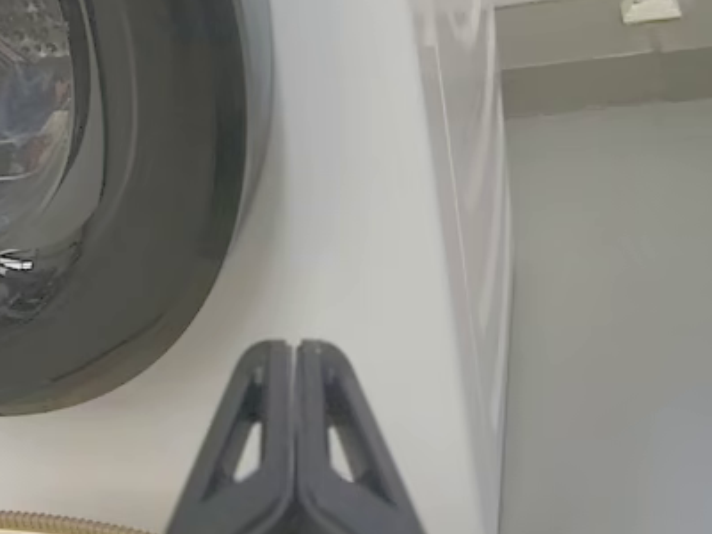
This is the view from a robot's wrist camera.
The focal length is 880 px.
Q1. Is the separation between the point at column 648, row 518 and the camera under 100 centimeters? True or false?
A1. True.

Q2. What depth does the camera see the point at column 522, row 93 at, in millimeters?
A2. Approx. 1157 millimeters.

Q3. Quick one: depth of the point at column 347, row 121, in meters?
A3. Approx. 0.413 meters.

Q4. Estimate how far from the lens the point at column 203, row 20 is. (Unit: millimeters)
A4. Approx. 343 millimeters.

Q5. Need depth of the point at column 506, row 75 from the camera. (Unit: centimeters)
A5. Approx. 113.7 centimeters.

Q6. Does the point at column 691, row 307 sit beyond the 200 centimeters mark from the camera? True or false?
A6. False.

